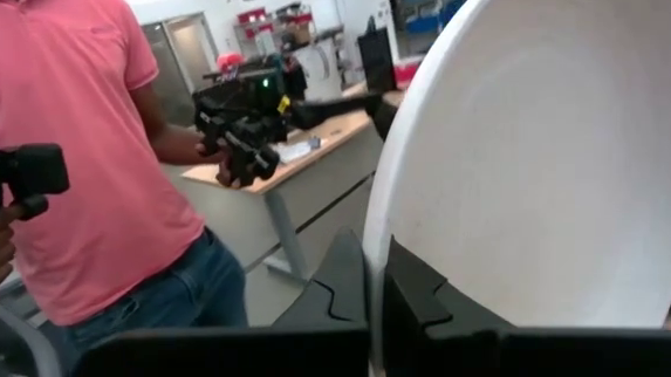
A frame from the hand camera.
Query: Between the pink shirt at (97,173) and point (162,38), what's the distance? Report lengths in cm. Digits only.
Result: 366.4
Query: Find the distance between the pink shirt at (97,173) and the camera. Report lengths in cm. Digits only.
Result: 60.1
Query: How far off is point (464,310) from whoever took this picture? Report lengths in cm. Digits only.
Result: 6.4
Query: Can you estimate how far point (416,235) is from point (274,286)? Report lengths in cm. Digits only.
Result: 238.5
Query: How far from the camera would you say point (274,286) is? Report lengths in cm. Digits only.
Result: 240.1
Query: Distance of point (183,63) from the lens? Report lengths in cm. Digits only.
Result: 384.4
Query: What's the spatial distance between point (183,63) and point (464,310)? Report lengths in cm. Digits only.
Result: 429.5
Query: depth of point (105,324)
Report lengths in cm. Digits only.
Result: 65.6
